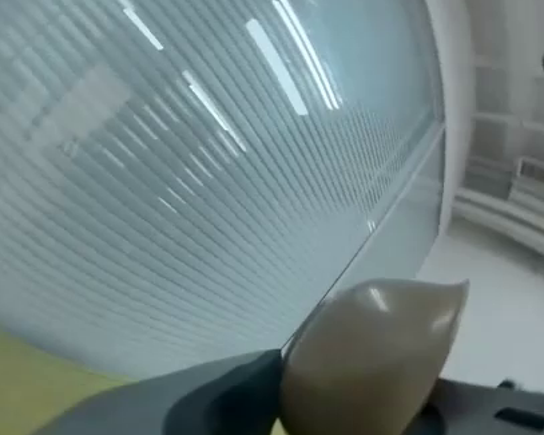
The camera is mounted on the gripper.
What's the camera's distance to the spot at (337, 71)?
Options: 26.4 centimeters | 42.4 centimeters | 16.5 centimeters | 10.3 centimeters
-> 42.4 centimeters
checking depth order, the spot at (293, 111) or the spot at (272, 343) nearer the camera?
Options: the spot at (272, 343) | the spot at (293, 111)
-> the spot at (293, 111)
Need depth of the spot at (468, 149) from the camera.
Options: 131.8 centimeters | 89.3 centimeters
-> 131.8 centimeters
Determine whether the spot at (390, 154) is positioned at a distance of less than 51 centimeters from the camera.
Options: Yes | No
-> No
Tell me the distance from the camera to the spot at (246, 80).
Options: 33.2 centimeters | 12.8 centimeters | 20.6 centimeters
-> 33.2 centimeters
Are the camera and the spot at (223, 79) less than 40 centimeters apart?
Options: Yes | No
-> Yes
